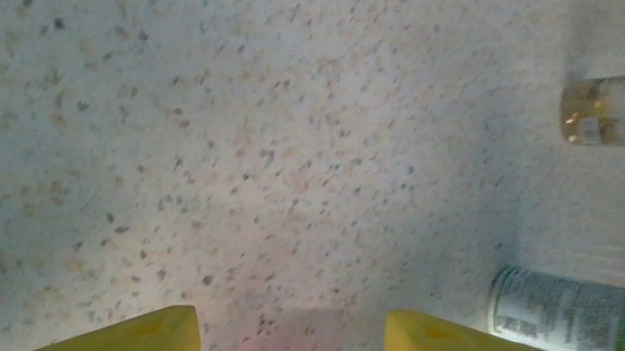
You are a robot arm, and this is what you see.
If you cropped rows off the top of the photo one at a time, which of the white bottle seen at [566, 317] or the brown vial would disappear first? the brown vial
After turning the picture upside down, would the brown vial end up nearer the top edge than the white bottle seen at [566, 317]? no
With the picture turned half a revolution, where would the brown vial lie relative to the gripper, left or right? left
